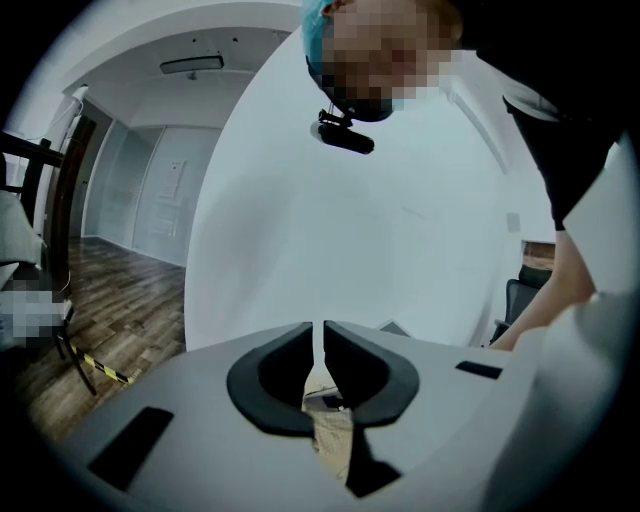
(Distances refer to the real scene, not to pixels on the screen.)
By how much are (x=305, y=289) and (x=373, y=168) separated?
0.449m

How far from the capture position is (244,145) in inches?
13.87

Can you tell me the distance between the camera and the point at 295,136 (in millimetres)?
383

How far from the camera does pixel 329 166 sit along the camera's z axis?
1.364 feet

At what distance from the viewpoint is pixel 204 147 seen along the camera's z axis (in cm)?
182.7

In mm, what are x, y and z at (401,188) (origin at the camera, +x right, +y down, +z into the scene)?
(303, -228, 484)

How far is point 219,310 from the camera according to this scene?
0.386 meters

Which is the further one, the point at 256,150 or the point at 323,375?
the point at 323,375

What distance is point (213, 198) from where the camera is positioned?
35.2 centimetres

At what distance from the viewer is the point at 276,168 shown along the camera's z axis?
15.05 inches

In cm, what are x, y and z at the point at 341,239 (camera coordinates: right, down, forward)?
(7.0, -3.6, 44.6)

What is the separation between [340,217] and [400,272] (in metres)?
0.305

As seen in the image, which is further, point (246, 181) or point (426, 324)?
point (426, 324)

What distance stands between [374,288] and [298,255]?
283 mm

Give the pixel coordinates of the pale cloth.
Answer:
(326, 425)

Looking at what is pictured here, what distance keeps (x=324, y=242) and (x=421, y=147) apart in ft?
1.991

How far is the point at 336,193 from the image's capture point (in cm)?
42.9

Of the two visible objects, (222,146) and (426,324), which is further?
(426,324)
